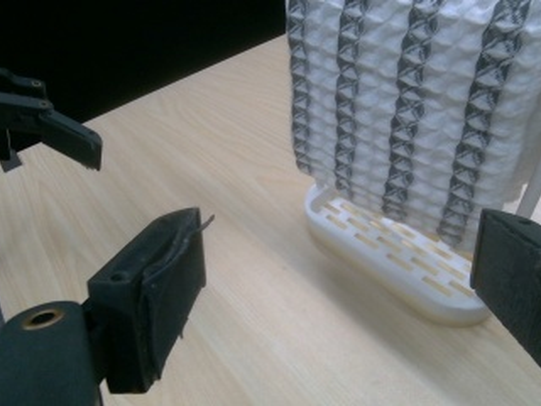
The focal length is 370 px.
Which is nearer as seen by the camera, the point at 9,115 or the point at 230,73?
the point at 9,115

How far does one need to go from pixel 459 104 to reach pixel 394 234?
0.15m

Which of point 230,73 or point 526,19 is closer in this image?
point 526,19

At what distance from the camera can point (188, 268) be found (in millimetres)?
86

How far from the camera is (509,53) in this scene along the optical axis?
12.9 centimetres

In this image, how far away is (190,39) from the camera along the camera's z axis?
3.621 feet

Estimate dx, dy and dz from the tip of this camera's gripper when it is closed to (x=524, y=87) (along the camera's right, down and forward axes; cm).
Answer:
(7.7, -5.1, 1.9)

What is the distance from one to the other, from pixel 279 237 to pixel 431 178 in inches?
6.24

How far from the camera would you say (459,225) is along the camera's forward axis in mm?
189

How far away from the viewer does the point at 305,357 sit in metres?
0.24

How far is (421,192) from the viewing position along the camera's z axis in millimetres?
195

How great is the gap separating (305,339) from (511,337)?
0.14m

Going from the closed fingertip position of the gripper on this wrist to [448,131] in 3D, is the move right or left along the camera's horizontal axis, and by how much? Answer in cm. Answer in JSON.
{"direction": "right", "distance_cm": 6.5}

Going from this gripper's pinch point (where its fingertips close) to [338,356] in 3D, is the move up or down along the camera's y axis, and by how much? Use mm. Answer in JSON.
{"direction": "down", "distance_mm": 94}

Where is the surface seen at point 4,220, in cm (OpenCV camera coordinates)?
(-27.2, 1.8, 40.1)

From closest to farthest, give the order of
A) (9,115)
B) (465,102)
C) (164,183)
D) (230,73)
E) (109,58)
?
(465,102) < (9,115) < (164,183) < (230,73) < (109,58)

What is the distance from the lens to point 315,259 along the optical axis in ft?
0.97

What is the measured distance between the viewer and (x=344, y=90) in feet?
0.64

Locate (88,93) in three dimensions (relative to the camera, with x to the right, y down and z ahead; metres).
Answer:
(-0.480, -0.290, 1.020)

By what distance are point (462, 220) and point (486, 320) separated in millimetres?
95

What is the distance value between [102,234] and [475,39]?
34.2cm

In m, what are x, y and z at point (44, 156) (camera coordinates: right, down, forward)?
(-0.279, -0.058, 0.482)

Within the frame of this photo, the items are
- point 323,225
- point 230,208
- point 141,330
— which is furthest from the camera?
point 230,208

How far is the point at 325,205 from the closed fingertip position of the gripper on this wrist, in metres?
0.21

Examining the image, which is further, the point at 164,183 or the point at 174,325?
the point at 164,183

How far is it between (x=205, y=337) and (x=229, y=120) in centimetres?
28.7

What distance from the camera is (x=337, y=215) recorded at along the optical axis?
1.021ft
